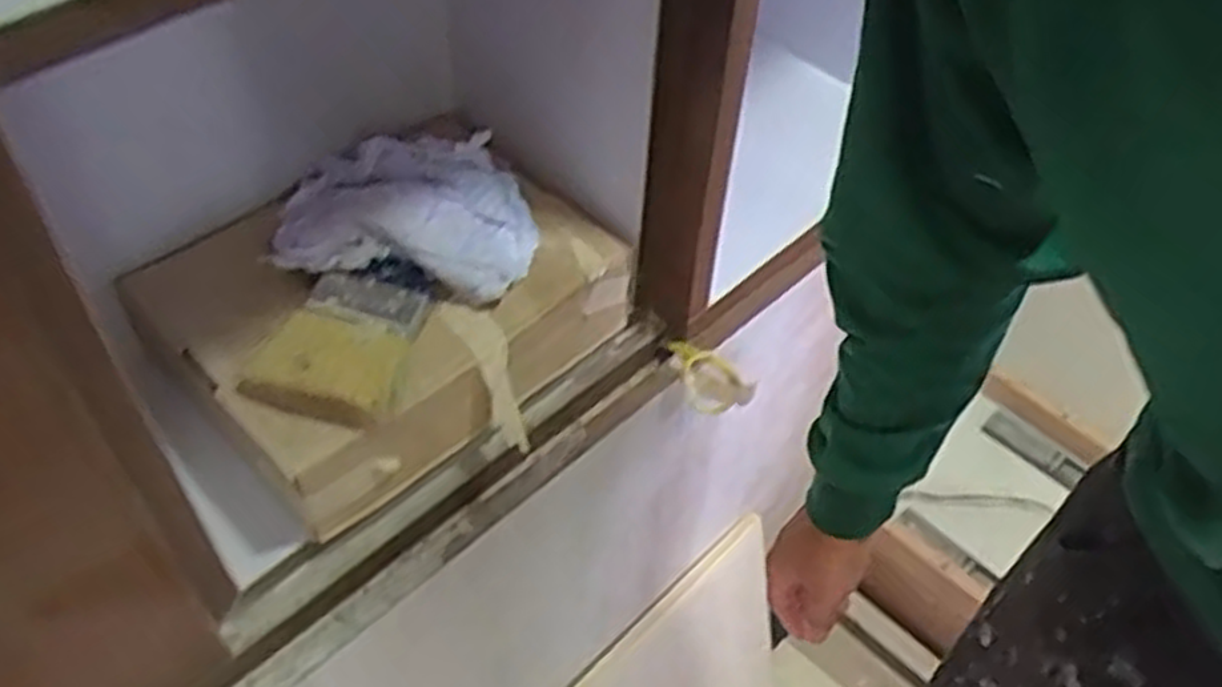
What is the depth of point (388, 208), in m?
0.625
